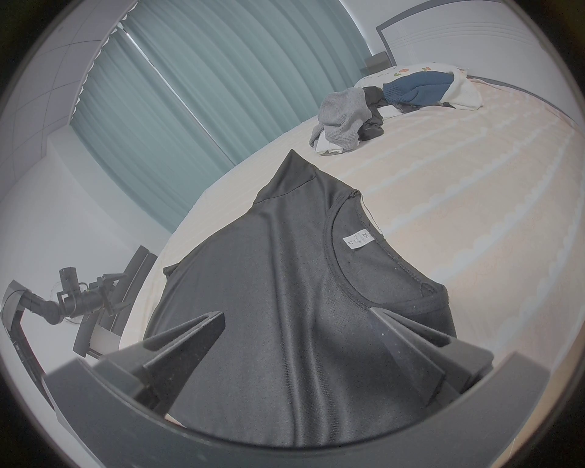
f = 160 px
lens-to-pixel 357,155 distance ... 309 millimetres
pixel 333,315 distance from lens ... 140 millimetres
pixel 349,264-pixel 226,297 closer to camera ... Pixel 349,264
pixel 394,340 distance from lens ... 60 millimetres
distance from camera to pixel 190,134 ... 1251 millimetres
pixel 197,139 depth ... 1300 millimetres
